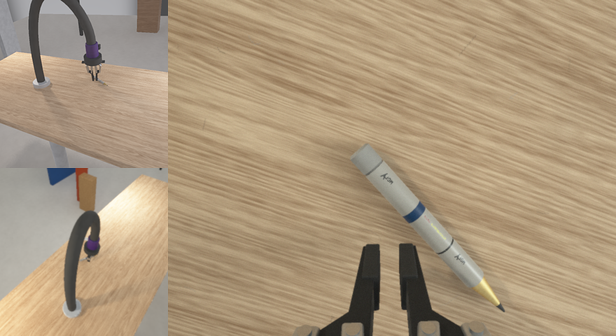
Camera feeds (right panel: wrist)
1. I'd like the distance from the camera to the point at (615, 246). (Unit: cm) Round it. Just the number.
16
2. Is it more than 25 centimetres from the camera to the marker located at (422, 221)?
nope
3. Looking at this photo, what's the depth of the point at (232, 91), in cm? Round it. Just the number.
14
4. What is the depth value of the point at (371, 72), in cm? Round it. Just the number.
14
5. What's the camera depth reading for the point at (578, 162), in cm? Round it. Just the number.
15
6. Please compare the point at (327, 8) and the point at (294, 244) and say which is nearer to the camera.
point at (327, 8)
